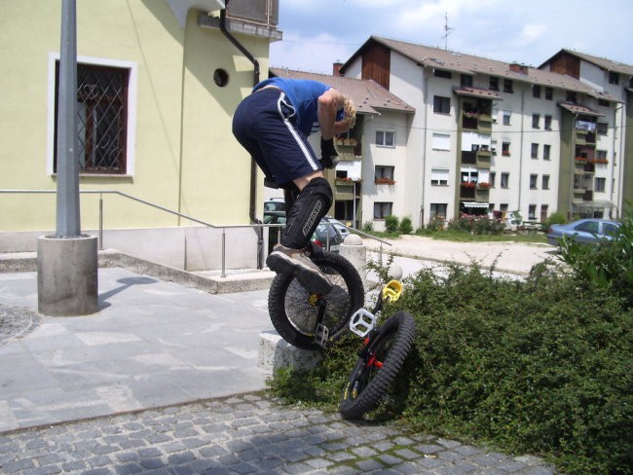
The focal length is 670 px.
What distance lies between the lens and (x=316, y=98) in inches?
168

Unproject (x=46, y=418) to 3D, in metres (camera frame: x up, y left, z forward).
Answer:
(-1.16, 1.73, 4.26)

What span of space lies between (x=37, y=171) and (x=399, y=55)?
3897cm

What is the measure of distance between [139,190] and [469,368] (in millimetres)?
9936

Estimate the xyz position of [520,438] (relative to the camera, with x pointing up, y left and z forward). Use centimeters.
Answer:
(-118, -119, 389)

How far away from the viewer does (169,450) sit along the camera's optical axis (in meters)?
3.81

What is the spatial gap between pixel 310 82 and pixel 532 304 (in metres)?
2.23

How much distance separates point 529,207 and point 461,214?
8.92m

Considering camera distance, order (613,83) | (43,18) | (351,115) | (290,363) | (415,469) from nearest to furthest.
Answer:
(415,469)
(351,115)
(290,363)
(43,18)
(613,83)

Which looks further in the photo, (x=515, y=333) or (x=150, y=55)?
(x=150, y=55)

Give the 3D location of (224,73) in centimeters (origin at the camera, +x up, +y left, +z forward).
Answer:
(349, 196, 1418)

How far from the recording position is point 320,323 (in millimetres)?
5000

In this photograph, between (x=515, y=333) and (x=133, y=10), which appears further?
(x=133, y=10)

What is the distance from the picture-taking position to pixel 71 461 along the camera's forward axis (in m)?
3.61

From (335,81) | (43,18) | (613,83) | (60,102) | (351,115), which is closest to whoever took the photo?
(351,115)

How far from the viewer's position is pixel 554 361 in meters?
4.00

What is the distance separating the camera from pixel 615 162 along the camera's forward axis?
61812 millimetres

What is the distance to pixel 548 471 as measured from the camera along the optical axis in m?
3.62

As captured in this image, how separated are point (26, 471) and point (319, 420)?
1824 mm

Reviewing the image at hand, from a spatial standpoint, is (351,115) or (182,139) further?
(182,139)

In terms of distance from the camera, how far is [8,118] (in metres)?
11.5

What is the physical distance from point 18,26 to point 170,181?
3.84 m

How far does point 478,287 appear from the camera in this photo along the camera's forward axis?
5363 mm
